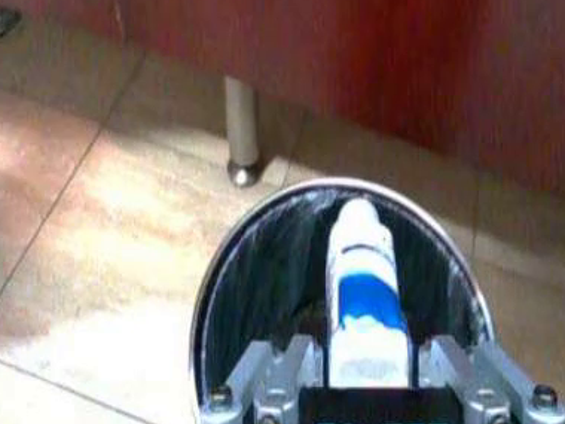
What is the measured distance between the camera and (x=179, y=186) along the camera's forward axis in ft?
2.520

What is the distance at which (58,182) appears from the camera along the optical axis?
769mm

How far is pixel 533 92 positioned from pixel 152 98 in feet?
2.035

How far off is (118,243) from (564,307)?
0.647 metres

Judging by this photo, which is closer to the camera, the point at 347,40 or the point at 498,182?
the point at 347,40

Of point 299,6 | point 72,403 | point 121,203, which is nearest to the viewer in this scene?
point 299,6

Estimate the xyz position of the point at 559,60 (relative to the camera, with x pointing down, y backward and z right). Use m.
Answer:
(-0.109, -0.430, 0.265)

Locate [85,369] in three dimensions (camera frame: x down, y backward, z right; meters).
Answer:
(0.144, -0.637, -0.240)

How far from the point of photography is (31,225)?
2.411 ft

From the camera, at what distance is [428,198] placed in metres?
0.756

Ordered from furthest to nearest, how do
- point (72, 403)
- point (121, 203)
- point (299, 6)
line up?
point (121, 203) → point (72, 403) → point (299, 6)

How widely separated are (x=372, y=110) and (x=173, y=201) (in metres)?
0.344

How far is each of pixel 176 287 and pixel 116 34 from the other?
25.9 cm

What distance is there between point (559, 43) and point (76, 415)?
1.999 ft

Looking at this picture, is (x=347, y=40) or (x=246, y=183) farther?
(x=246, y=183)

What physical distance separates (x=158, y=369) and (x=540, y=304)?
1.738 feet

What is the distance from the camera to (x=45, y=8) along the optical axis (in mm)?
640

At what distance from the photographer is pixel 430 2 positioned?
1.460 ft

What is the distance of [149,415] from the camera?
2.003ft

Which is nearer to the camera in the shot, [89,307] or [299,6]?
[299,6]

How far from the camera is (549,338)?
645mm

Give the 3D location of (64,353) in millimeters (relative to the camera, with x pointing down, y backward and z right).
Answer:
(131, -647, -268)

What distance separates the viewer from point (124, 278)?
0.695 metres
